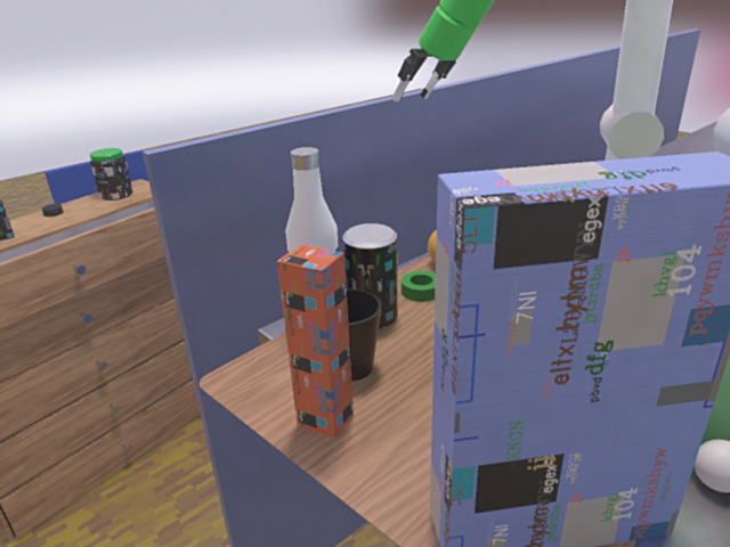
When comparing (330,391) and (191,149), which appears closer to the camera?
(330,391)

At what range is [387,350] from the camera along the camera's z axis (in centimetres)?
69.5

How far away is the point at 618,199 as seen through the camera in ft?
1.026

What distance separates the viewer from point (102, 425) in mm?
1607

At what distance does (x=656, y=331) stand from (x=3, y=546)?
1.722 metres

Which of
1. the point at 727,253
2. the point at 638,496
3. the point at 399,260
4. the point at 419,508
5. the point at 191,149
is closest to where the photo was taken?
the point at 727,253

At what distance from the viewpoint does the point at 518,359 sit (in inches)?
13.97

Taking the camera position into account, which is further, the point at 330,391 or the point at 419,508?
the point at 330,391

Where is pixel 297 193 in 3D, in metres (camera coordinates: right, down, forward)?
(-0.076, -0.090, 0.647)

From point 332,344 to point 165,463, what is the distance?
1.418m

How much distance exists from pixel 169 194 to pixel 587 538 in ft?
2.264

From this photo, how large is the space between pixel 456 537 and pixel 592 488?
0.105 metres

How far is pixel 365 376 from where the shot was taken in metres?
0.650

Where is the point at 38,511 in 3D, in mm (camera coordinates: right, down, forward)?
(-859, 625, 1522)

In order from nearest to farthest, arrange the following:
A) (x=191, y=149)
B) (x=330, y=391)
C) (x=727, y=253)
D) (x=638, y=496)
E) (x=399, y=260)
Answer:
(x=727, y=253), (x=638, y=496), (x=330, y=391), (x=191, y=149), (x=399, y=260)

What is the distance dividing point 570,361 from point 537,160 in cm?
120.4

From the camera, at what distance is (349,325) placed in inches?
23.52

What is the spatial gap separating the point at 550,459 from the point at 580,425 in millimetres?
33

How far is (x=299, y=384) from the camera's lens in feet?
1.828

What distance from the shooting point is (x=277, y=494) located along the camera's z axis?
4.069ft

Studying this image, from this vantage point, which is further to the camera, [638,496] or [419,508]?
[419,508]

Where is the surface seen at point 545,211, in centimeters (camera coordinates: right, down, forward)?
(9.7, -3.3, 31.0)

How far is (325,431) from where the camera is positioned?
57.0 centimetres
